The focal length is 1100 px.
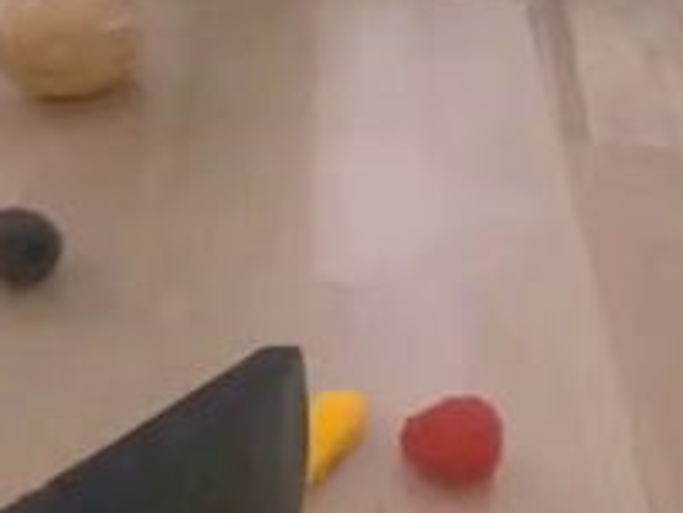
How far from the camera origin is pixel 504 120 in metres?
0.42

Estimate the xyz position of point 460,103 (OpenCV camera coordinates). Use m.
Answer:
(0.048, -0.060, 0.429)

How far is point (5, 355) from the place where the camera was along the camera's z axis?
0.33 meters

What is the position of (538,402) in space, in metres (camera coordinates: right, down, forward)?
(0.059, 0.043, 0.323)

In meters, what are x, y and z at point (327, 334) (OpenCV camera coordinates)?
(-0.003, 0.024, 0.337)

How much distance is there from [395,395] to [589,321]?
0.07 metres

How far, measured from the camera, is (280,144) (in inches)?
15.87

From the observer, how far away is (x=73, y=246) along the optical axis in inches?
14.10

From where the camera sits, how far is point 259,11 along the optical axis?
18.39 inches

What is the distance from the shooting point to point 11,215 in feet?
1.11

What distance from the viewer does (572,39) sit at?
47.1 centimetres

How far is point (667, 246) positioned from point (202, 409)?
1.024 ft

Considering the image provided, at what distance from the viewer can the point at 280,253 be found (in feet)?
1.19

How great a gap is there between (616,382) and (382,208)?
0.336 ft

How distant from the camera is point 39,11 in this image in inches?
15.52

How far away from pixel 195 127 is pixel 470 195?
0.339ft
